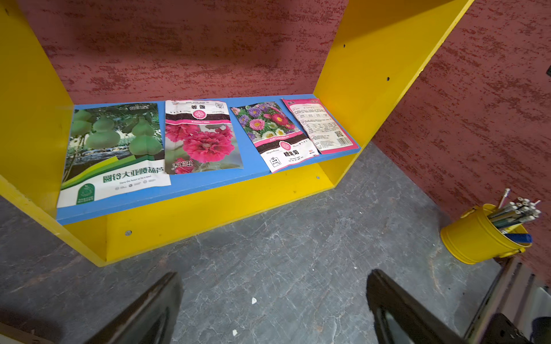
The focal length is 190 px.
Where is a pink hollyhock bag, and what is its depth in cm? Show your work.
Position in the image: (199, 140)
Edge pixels: (165, 137), (234, 135)
Span in the image = √((234 - 165)² + (137 - 135)²) = 69 px
Actual span ≈ 11.0 cm
Depth = focal length · actual span / span in the image = 190 · 11.0 / 69 = 30.3 cm
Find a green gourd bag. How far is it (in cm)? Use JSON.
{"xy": [113, 148], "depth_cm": 27.1}
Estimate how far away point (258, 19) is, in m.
0.488
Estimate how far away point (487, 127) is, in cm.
50.4
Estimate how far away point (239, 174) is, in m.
0.300
